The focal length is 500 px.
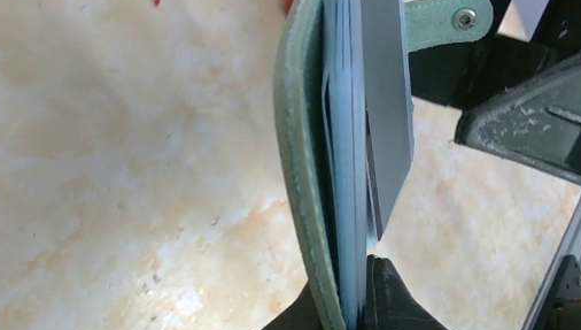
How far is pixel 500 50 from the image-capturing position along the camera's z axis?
10.86 inches

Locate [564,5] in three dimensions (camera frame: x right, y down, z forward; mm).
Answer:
(150, -88, 261)

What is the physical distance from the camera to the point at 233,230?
0.935ft

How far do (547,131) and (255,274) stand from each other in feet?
0.57

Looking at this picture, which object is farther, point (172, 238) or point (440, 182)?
point (440, 182)

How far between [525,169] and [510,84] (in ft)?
1.02

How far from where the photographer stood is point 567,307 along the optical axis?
18.82 inches

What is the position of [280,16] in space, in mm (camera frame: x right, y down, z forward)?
(-5, -99, 348)

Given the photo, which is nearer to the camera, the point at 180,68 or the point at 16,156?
the point at 16,156

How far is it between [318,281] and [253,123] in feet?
0.77

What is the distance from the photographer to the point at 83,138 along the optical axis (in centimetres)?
24.8

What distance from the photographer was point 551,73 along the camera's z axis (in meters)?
0.18

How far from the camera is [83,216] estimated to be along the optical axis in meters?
0.24

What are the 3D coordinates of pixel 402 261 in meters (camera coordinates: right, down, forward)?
(0.086, 0.074, 0.369)

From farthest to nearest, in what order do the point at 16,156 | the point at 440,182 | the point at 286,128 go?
the point at 440,182, the point at 16,156, the point at 286,128

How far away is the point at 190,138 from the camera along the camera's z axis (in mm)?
283

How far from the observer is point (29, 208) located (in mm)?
226

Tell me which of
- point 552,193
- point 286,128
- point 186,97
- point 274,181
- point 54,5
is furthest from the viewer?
point 552,193

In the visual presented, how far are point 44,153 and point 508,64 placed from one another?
0.782ft

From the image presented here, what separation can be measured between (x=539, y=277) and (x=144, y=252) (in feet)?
1.43

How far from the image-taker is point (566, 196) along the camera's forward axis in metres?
0.60

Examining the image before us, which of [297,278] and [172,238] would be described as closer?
[172,238]
